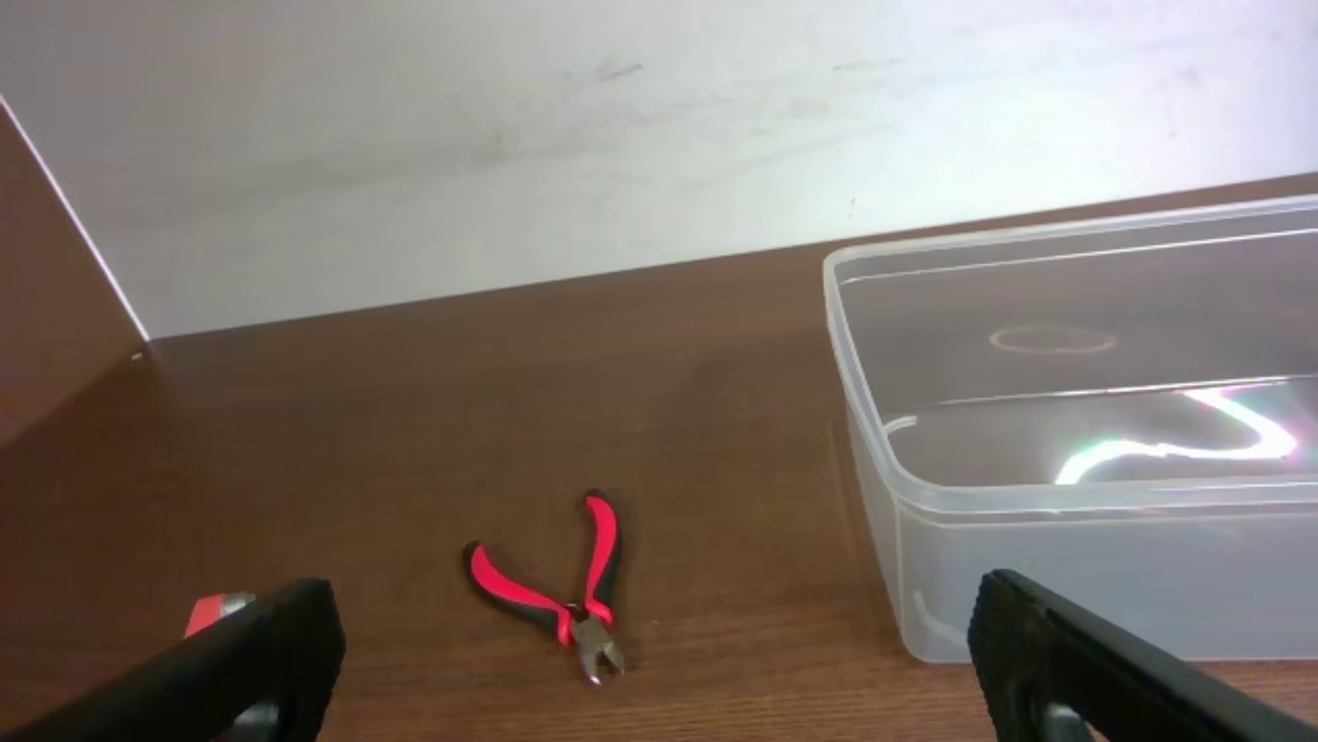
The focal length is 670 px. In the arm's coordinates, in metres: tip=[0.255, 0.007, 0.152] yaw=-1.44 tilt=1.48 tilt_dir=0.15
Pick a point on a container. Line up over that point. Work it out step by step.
Container: pixel (1078, 359)
Where the gripper would land: below the image
Offset right in the image ≈ 0.208 m
Offset up in the image ≈ 0.251 m
Image right, in the arm's axes = (cos(yaw), sin(yaw)) = (cos(-1.44), sin(-1.44)) = (0.130, -0.991)
Image up, in the arm's axes = (-sin(yaw), cos(yaw)) = (0.991, 0.130)
Move = offset right × image right + offset up × image up = 0.208 × (0.130, -0.991) + 0.251 × (0.991, 0.130) = (0.276, -0.173) m
Goal = tip + move = (0.255, 0.007) + (0.276, -0.173) = (0.531, -0.166) m
Distance to move = √(0.276² + (-0.173)²) = 0.326 m
Lined up to begin with (within 0.02 m)? 0.326 ≥ 0.02, so no
